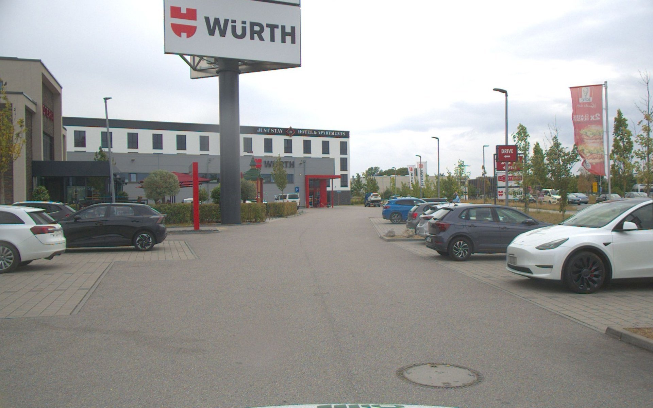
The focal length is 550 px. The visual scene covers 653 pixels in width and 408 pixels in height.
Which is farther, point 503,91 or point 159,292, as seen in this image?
point 503,91

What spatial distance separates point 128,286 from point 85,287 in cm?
76

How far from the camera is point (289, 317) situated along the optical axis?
7.47 metres

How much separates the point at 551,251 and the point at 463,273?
2.76 meters

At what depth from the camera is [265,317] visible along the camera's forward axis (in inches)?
290

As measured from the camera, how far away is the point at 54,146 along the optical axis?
39.9 m

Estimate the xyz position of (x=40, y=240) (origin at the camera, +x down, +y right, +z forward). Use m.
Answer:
(0.87, -6.66, 12.56)

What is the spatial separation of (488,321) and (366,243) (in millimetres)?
12927

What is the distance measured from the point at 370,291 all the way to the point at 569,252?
3.45 m

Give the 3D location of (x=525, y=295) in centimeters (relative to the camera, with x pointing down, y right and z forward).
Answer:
(151, 322, 913)

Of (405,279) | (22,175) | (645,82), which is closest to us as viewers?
(405,279)

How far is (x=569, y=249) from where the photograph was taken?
9338mm

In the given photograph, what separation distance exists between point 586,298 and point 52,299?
28.2 ft

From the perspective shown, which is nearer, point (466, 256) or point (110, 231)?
point (466, 256)

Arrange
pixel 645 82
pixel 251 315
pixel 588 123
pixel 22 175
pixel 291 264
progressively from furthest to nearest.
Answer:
1. pixel 22 175
2. pixel 588 123
3. pixel 645 82
4. pixel 291 264
5. pixel 251 315

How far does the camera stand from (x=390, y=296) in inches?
355

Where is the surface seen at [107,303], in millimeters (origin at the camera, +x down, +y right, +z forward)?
(1506, -3444, 8450)

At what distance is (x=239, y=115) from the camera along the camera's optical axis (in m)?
33.5

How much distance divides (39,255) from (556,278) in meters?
11.0

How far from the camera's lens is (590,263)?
370 inches

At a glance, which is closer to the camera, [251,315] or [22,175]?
[251,315]

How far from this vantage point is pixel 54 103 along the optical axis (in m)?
40.1

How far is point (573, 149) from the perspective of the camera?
27.3 metres
